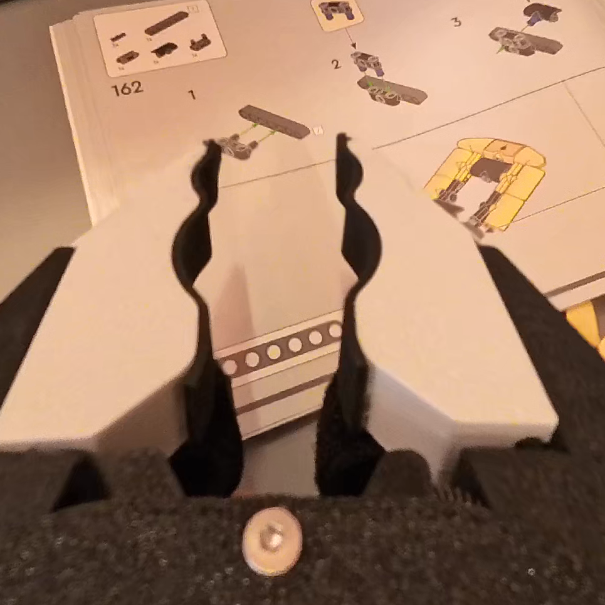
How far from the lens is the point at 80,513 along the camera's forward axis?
0.187 feet

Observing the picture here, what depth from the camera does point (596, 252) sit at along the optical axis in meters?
0.205

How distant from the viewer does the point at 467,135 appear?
21.4 cm

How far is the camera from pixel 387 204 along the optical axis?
0.340 feet

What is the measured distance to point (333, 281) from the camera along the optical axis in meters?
0.197

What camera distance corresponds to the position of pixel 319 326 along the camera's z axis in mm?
192

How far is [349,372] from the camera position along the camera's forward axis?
0.264 ft

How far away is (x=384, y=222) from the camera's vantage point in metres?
0.099
